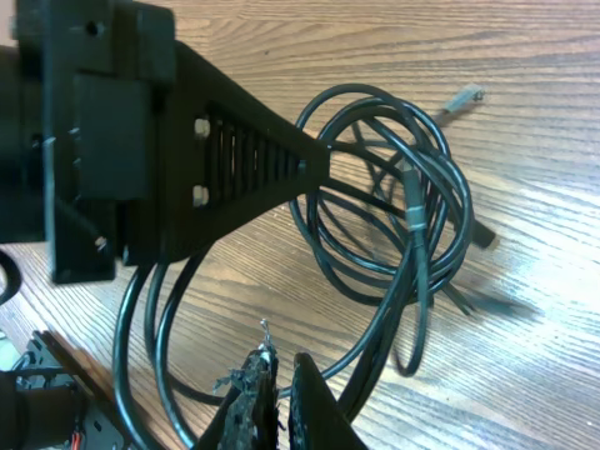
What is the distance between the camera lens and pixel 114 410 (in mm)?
446

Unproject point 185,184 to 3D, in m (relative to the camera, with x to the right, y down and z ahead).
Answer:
(-0.034, -0.012, 0.119)

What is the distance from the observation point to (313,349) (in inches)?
14.13

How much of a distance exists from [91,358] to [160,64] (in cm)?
51.3

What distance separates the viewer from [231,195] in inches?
5.42

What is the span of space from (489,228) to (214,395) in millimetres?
295

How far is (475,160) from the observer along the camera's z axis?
32.7 centimetres

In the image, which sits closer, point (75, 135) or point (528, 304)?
point (75, 135)

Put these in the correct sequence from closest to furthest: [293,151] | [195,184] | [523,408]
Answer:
[195,184] < [293,151] < [523,408]

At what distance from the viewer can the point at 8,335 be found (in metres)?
0.618

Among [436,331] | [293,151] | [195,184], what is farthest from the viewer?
[436,331]

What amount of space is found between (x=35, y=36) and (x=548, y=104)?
13.20 inches

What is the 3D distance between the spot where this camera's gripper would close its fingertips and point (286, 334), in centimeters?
28.9

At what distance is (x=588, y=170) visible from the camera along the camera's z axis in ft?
0.943

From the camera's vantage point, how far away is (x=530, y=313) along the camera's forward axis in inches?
11.23

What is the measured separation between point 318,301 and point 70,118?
305mm

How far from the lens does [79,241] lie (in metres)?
0.085

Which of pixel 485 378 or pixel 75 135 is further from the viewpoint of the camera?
pixel 485 378

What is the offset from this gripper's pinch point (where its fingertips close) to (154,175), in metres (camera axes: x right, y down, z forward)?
(-0.038, -0.048, 0.017)

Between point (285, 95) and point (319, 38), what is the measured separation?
0.072 metres

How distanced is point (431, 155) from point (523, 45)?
22.0 cm

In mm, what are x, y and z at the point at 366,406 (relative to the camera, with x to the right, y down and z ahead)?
(53, 145, 325)

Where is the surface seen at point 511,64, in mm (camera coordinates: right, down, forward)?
(172, -130, 331)

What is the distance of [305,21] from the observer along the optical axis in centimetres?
45.6

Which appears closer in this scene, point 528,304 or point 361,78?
point 528,304

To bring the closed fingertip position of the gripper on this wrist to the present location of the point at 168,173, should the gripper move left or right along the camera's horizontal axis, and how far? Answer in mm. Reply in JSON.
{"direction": "left", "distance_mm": 34}

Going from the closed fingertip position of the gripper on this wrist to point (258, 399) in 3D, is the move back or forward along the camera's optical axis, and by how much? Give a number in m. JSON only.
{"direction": "back", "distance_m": 0.027}
